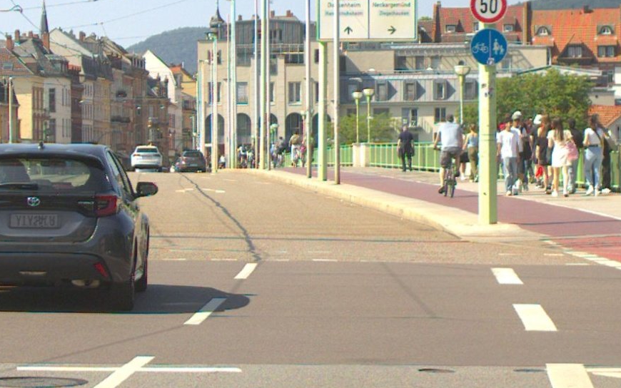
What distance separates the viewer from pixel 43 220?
20944 millimetres

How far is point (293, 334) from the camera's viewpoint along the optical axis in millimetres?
19200

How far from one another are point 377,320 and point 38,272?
289 centimetres

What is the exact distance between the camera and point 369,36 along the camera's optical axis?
245ft

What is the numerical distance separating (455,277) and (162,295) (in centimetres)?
477

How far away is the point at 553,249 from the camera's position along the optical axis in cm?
3290

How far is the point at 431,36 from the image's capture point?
74.8 metres

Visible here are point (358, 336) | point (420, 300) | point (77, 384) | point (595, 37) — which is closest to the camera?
point (77, 384)

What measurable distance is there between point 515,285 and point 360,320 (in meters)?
5.29

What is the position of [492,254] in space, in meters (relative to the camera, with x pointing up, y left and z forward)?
(-0.77, -2.33, 31.45)

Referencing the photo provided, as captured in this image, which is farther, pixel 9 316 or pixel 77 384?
pixel 9 316

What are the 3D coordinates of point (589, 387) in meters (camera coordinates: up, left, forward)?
(-1.21, -1.75, 15.48)

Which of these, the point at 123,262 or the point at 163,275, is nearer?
the point at 123,262

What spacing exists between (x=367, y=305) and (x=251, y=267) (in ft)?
18.6

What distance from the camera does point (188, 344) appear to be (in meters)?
18.1

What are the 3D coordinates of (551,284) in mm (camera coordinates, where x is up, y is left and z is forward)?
(-940, -2495, 25549)

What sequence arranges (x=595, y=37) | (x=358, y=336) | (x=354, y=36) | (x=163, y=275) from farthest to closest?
(x=354, y=36)
(x=595, y=37)
(x=163, y=275)
(x=358, y=336)

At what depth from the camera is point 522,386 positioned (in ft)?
51.0

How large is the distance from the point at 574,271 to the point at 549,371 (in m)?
11.8

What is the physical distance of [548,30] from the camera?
38694 mm

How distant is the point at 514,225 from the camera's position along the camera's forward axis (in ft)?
126

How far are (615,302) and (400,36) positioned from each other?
5154 centimetres
